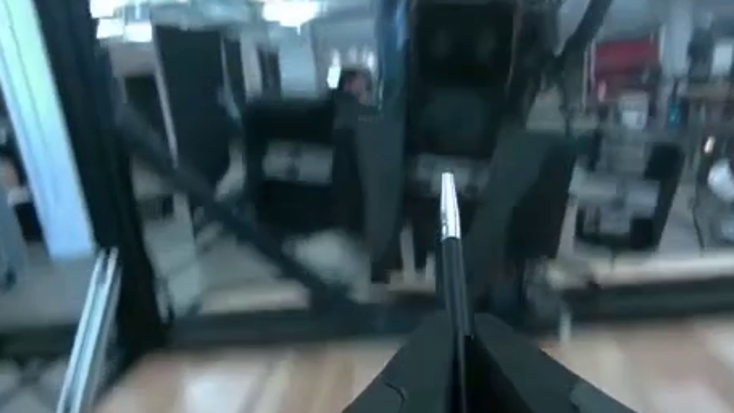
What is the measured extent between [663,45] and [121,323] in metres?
4.499

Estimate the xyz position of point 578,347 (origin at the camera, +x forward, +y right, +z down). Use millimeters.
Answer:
(445, 189, 126)

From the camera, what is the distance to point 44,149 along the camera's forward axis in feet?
12.832

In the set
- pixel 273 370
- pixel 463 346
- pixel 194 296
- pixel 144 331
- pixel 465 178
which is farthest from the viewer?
pixel 194 296

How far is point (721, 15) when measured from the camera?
12.452ft

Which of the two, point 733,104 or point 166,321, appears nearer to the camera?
point 166,321

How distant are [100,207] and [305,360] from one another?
0.770 ft

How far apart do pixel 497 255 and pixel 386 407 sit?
0.441 ft

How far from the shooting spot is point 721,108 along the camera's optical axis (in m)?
3.826

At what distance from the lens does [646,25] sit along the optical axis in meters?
3.980

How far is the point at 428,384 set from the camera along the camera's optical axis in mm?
70

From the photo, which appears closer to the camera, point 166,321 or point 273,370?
point 273,370

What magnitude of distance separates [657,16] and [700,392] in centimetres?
440.6

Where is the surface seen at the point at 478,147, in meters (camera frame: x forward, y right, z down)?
(0.214, 0.046, -0.024)

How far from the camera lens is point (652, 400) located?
1.173 feet

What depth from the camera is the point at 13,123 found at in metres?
3.934

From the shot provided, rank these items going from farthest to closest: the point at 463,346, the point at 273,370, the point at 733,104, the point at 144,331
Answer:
the point at 733,104
the point at 144,331
the point at 273,370
the point at 463,346

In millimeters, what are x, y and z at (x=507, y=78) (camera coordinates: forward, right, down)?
(216, 58, -53)

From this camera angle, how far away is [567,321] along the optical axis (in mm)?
465

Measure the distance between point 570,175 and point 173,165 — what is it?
1.253 ft

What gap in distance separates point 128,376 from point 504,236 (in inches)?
17.09

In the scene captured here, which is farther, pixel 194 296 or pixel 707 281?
pixel 194 296

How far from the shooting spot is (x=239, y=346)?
0.524 metres
